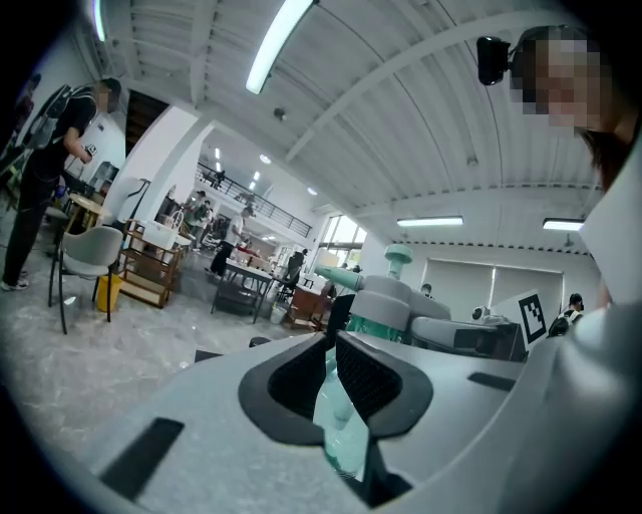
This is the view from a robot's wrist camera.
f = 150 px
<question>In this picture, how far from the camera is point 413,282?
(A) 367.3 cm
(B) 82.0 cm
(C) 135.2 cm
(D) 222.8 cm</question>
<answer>A</answer>
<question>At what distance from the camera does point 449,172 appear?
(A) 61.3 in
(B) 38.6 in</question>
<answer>A</answer>
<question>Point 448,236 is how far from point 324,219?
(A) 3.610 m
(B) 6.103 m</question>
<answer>A</answer>
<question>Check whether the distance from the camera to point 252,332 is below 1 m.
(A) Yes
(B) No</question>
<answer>B</answer>
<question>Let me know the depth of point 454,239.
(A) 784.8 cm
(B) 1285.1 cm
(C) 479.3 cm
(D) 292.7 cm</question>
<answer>D</answer>
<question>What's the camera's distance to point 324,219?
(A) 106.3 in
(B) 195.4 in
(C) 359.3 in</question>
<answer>B</answer>
